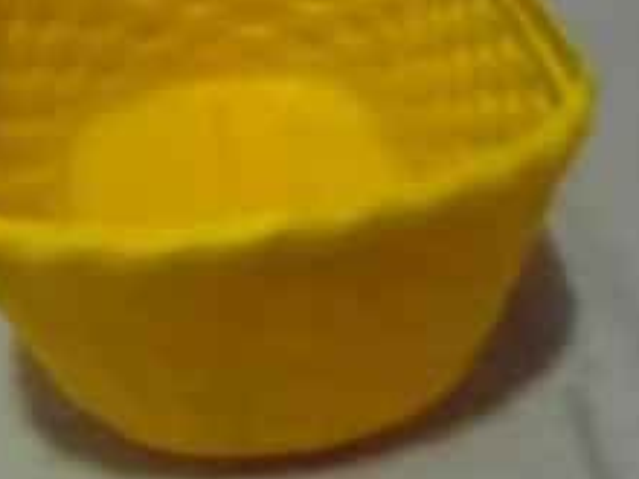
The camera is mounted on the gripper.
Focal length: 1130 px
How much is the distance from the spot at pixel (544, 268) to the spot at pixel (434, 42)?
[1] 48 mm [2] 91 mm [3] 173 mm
[2] 91 mm
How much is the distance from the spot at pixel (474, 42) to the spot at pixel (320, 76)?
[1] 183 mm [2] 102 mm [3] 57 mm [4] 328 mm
[2] 102 mm
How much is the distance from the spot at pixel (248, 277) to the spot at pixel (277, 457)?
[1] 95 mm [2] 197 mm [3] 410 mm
[1] 95 mm
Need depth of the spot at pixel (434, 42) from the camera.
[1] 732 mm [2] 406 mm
[2] 406 mm
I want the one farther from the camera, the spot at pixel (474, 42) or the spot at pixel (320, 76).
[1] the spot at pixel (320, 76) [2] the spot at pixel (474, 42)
[1] the spot at pixel (320, 76)
